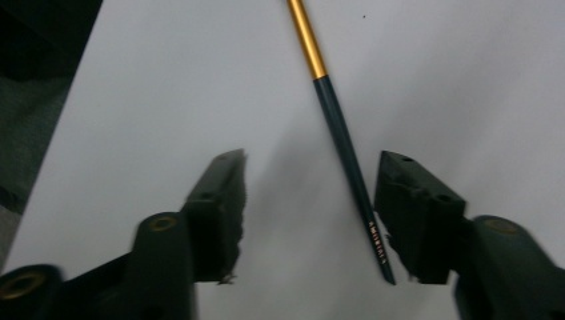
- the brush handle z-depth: 13.4 cm
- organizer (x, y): Not in frame
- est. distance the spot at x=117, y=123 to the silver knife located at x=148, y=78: No silver knife in this image
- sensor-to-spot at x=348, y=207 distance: 14.2 cm
